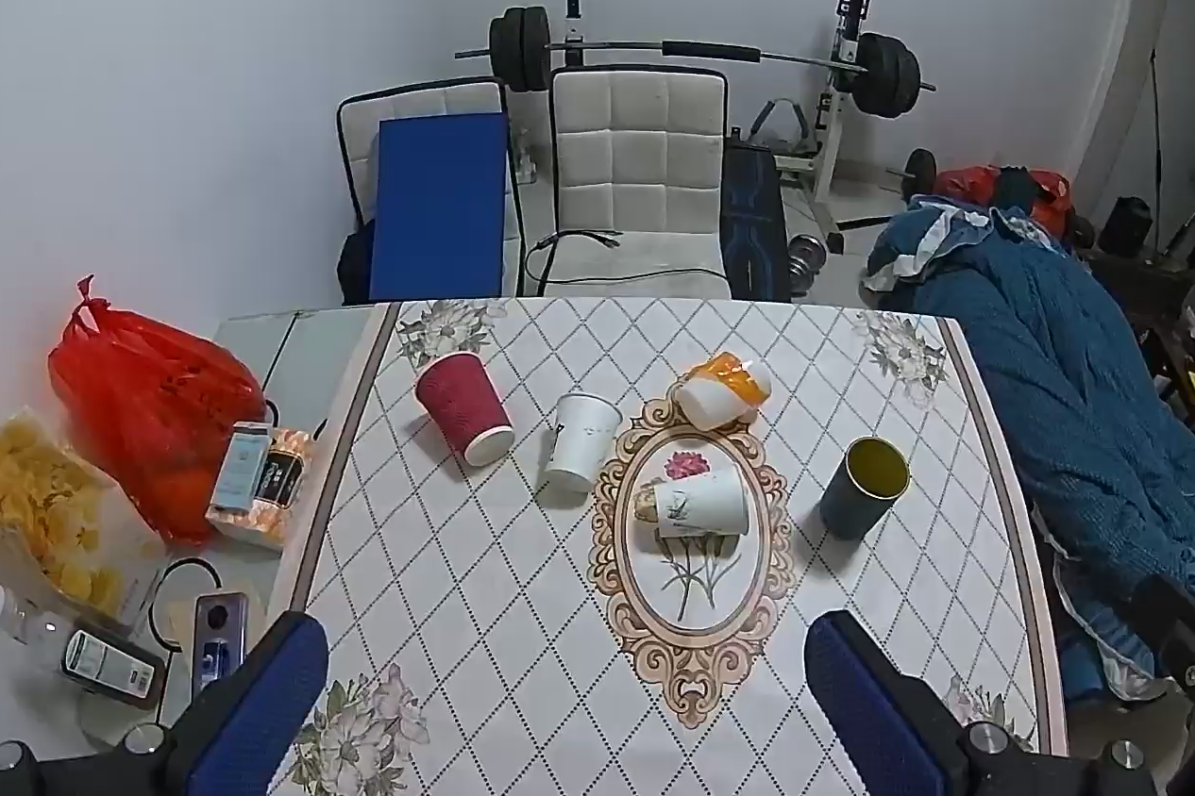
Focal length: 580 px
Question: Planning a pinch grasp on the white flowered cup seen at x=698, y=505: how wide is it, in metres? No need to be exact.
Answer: 0.06 m.

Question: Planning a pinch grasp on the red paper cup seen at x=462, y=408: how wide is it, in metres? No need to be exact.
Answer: 0.08 m.

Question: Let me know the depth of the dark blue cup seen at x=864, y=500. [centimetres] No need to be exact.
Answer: 49 cm.

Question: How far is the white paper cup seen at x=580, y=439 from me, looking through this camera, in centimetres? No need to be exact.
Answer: 59 cm.

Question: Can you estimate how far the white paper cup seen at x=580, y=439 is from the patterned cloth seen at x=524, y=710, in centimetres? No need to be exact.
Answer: 28 cm.

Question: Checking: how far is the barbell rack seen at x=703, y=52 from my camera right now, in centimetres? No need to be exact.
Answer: 159 cm.

